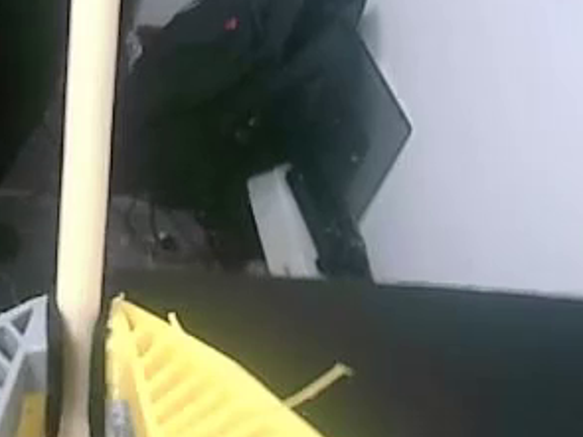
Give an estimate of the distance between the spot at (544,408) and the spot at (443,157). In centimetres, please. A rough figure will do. It comes to 58 centimetres.
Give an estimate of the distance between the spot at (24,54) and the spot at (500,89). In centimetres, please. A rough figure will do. It comes to 52 centimetres.
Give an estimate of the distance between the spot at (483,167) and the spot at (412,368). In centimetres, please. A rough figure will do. It comes to 55 centimetres.
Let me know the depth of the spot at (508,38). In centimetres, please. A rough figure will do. Maybe 100 centimetres.
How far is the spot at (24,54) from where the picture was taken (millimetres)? It's 840 millimetres away.
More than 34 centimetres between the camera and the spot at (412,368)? Yes.
